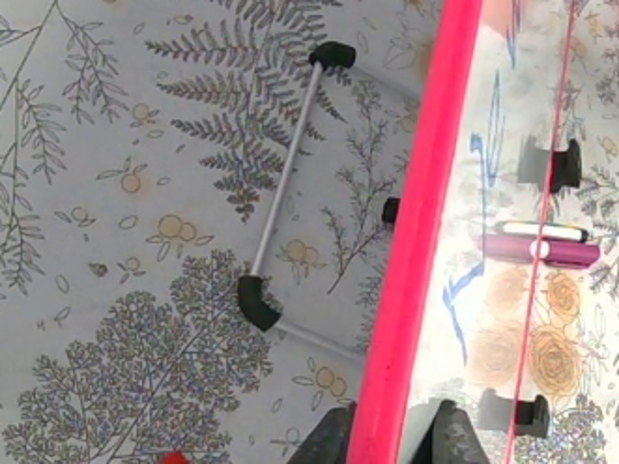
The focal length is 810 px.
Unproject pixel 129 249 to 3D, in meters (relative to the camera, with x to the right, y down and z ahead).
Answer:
(-0.073, 0.008, 0.345)

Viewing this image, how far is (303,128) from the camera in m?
0.40

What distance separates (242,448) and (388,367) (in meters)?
0.25

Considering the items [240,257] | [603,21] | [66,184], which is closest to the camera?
[66,184]

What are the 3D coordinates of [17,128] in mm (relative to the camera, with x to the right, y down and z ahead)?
(-115, -40, 340)

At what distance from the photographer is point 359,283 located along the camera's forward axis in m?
0.39

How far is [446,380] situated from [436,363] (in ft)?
0.04

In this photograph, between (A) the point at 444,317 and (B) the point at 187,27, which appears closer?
(A) the point at 444,317

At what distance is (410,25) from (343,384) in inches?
8.30

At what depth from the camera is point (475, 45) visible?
126mm

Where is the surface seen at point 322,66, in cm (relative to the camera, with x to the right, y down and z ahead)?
(0.8, -8.3, 42.0)

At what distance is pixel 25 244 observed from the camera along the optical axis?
327mm

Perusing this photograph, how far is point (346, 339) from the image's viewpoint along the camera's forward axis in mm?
380

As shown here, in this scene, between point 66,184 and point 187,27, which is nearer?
point 66,184

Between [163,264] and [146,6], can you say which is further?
[146,6]

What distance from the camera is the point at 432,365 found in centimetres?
11.8

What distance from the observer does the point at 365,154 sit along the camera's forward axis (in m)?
0.42

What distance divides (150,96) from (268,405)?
0.477ft

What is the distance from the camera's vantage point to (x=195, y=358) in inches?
13.51

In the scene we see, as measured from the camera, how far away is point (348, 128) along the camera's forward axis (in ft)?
1.38

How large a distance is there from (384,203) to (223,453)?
15.3 centimetres

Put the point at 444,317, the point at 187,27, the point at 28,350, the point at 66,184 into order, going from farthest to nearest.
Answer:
the point at 187,27 > the point at 66,184 > the point at 28,350 > the point at 444,317

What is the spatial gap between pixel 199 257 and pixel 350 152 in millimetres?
102
